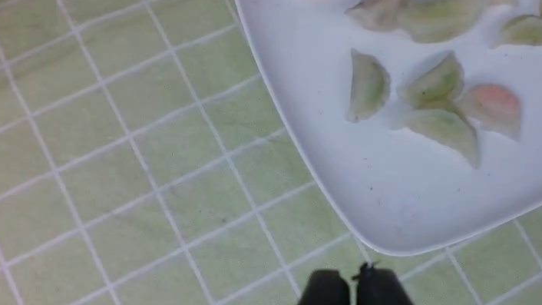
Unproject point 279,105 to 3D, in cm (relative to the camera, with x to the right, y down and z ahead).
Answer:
(0.6, -2.9, 42.9)

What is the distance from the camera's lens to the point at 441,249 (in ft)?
1.394

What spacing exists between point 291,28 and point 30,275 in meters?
0.219

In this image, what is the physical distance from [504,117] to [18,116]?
0.305 metres

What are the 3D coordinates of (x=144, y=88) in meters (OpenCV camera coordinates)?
(-0.080, -0.041, 0.453)

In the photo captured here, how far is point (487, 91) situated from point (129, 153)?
0.230 meters

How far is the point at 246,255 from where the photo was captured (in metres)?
0.425

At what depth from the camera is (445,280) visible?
41.9 cm

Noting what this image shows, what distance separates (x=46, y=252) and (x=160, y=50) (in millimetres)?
143

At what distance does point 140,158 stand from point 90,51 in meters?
0.079

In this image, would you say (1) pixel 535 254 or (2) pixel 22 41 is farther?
(2) pixel 22 41

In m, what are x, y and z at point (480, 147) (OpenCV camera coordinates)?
(0.135, -0.003, 0.435)

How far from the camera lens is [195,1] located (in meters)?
0.469

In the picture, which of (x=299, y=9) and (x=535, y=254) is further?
(x=299, y=9)

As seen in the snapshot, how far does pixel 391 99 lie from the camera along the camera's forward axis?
444 mm

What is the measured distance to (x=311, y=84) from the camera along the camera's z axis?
447 millimetres

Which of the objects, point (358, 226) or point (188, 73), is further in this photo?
point (188, 73)

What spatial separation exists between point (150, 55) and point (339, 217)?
161mm

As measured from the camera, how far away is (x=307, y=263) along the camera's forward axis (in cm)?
42.3

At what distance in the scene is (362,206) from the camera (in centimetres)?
42.2

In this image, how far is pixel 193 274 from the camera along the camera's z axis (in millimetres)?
422
